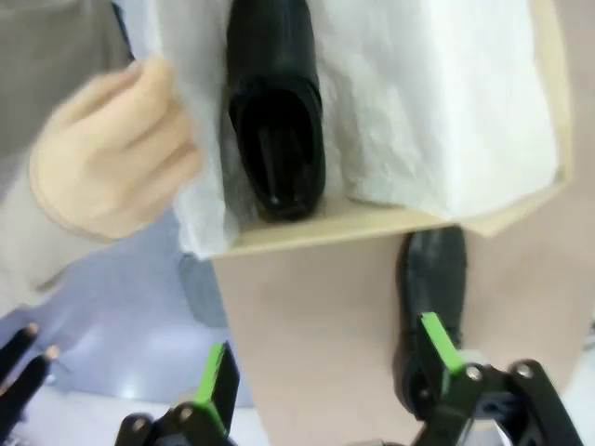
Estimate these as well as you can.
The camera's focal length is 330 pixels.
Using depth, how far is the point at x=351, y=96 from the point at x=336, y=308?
about 254 mm
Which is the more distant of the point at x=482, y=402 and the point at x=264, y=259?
the point at x=264, y=259
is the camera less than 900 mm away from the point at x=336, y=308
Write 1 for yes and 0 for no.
1
